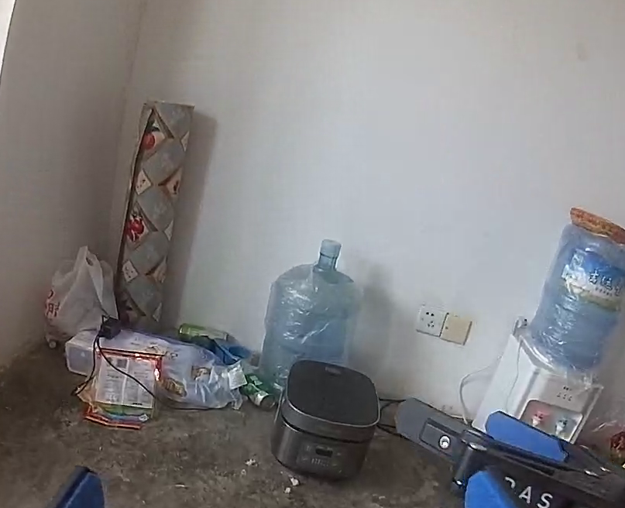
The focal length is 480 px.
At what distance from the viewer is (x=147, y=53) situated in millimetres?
1452

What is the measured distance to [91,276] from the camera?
1.320m

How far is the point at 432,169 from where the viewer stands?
4.536ft

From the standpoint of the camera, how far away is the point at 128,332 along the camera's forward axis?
52.13 inches

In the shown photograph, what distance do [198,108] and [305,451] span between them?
1.079 meters

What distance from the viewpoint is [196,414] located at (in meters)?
1.184

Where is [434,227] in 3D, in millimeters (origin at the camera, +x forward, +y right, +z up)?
(1413, 368, 88)

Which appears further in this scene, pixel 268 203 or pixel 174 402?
pixel 268 203

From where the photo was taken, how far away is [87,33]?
1.185m

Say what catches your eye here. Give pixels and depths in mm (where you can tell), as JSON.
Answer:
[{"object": "blue water jug", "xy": [310, 314]}, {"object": "white water dispenser", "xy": [543, 392]}, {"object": "dark rice cooker", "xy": [326, 430], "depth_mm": 986}, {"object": "bare concrete floor", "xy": [202, 492], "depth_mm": 912}]

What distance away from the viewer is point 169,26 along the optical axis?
1.421 metres

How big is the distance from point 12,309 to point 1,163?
42.0cm

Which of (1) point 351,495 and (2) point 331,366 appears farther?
(2) point 331,366

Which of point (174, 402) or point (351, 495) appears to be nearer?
point (351, 495)

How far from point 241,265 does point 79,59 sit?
2.745 ft

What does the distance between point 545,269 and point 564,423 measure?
470 mm

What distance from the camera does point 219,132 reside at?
4.810 ft

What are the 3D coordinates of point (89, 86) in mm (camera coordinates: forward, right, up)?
(1276, -652, 537)
